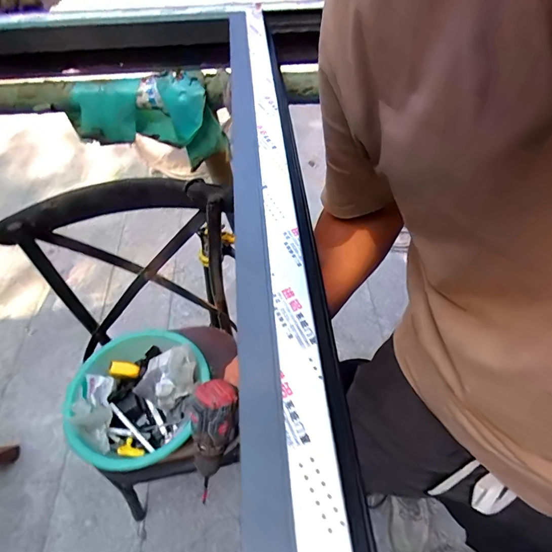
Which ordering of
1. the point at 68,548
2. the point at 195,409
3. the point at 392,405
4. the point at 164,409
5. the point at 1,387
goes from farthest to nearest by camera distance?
the point at 1,387 > the point at 68,548 > the point at 164,409 > the point at 392,405 > the point at 195,409

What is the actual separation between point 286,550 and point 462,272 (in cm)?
21.1

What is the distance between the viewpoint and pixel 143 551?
1.181 metres

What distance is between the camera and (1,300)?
1.958 meters

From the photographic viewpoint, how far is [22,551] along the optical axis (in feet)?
3.873

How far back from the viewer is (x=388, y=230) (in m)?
0.502

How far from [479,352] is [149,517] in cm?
130.1

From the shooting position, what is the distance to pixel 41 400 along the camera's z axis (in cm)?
153.1

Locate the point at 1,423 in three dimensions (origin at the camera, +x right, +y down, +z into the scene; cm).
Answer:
(-104.4, 56.1, 145.0)

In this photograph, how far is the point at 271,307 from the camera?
0.856 ft

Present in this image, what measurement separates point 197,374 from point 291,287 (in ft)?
2.251

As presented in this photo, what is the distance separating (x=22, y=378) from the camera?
5.307 feet

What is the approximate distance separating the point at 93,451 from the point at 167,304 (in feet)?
3.357

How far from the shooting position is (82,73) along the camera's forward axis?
70.0 centimetres

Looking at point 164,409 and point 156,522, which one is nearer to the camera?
point 164,409

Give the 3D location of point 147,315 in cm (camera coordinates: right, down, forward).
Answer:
(-58.2, 17.7, 172.2)

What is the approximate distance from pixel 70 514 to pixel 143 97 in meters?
1.302

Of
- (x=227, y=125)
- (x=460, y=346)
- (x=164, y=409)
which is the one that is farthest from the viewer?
(x=164, y=409)

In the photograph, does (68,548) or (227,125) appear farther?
(68,548)

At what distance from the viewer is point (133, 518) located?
1.230 metres

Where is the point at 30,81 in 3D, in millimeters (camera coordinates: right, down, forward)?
(-459, -363, 713)

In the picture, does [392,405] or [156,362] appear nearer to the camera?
[392,405]

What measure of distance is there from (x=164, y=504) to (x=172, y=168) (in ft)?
6.027
